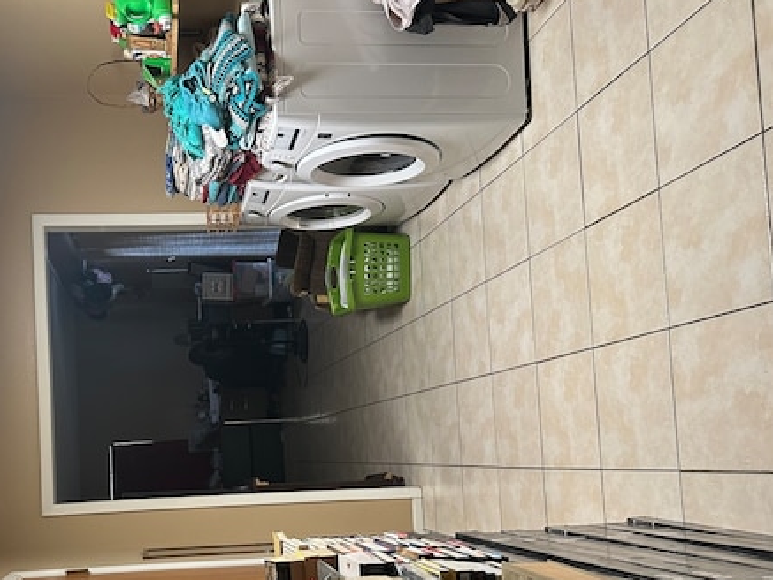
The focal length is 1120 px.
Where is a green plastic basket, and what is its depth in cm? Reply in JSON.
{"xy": [368, 271], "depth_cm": 473.0}
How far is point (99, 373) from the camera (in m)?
6.215
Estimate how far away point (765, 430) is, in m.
2.430
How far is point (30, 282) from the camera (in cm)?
516.0
